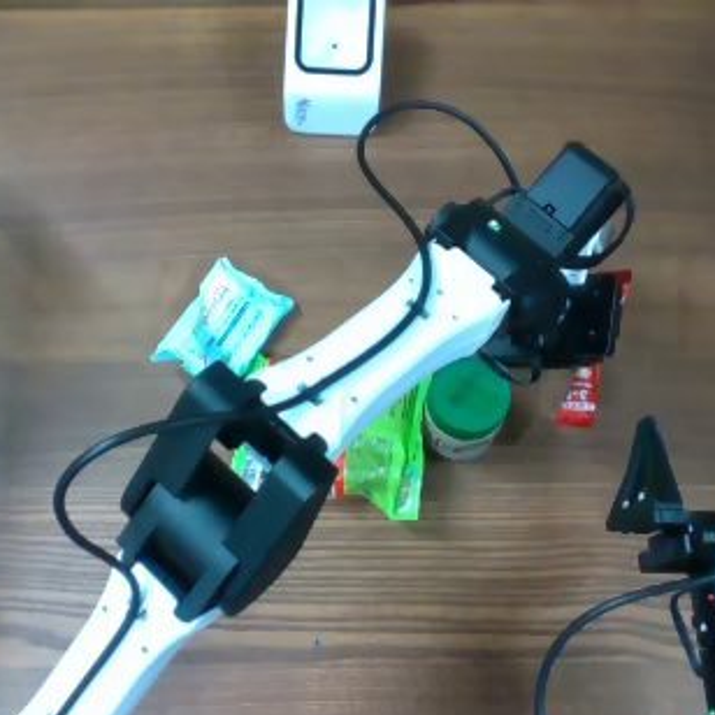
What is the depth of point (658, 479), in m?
0.69
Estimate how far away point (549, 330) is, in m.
0.78
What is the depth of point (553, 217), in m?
0.70
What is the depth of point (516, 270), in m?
0.64
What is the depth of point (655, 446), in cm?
70.6
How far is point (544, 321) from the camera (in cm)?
76.3
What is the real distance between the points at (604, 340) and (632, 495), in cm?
12.5
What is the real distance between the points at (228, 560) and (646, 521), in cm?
28.1
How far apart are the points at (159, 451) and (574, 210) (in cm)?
32.4
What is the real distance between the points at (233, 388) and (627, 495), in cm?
32.0
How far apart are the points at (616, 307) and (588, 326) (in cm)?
2.4
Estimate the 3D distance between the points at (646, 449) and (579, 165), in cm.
19.4
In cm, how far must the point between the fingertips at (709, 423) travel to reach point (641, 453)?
5.6
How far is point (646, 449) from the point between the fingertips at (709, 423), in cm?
6.0
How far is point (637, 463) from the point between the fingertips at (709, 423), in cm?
6.1
